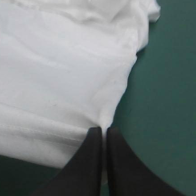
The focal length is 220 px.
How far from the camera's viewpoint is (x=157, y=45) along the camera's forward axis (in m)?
0.499

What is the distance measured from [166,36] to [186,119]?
19.6 cm

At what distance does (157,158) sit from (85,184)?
1.260ft

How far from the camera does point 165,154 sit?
1.400 ft

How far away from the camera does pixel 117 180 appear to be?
7.4 cm

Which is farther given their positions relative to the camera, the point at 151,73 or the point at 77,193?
the point at 151,73

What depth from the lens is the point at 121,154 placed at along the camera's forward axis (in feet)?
0.295

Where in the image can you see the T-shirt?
(38, 78)

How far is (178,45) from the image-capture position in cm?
49.5

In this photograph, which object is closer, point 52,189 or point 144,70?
point 52,189

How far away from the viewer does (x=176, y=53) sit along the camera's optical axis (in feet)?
1.608

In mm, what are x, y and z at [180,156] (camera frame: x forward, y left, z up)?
(424, -155, -110)

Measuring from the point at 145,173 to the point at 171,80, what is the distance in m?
0.423

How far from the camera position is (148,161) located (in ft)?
1.389

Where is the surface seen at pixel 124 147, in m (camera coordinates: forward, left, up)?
(0.096, -0.011, -0.021)

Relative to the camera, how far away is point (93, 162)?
3.36 inches

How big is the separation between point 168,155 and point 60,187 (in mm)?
394
